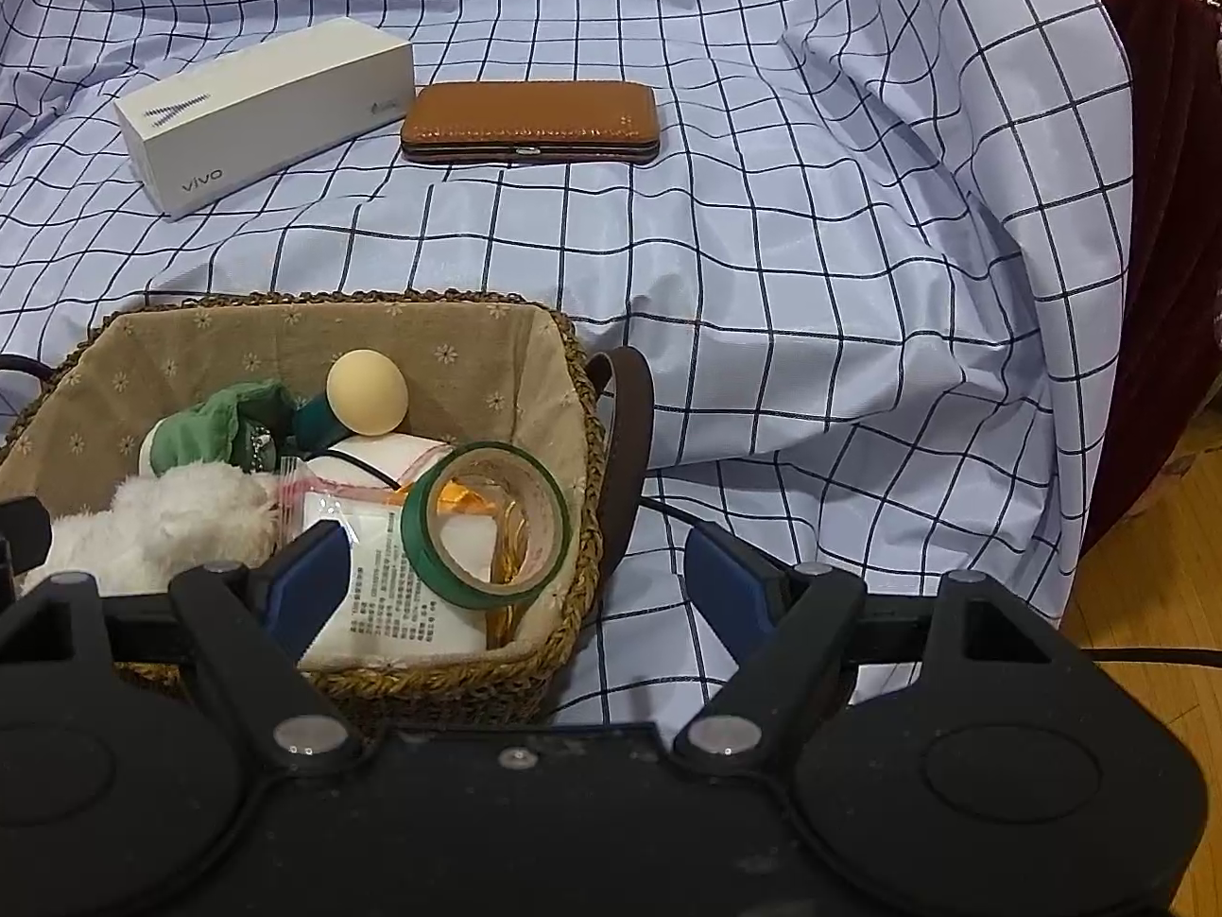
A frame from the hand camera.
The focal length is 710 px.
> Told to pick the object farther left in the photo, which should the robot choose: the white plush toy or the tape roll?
the white plush toy
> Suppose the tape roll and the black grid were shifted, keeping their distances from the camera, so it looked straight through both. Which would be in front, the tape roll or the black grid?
the tape roll
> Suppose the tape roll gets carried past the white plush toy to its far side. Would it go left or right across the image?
left
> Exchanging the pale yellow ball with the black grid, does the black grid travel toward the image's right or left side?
left
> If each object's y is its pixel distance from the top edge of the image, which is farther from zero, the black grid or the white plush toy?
the white plush toy
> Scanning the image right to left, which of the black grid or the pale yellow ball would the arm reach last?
the pale yellow ball
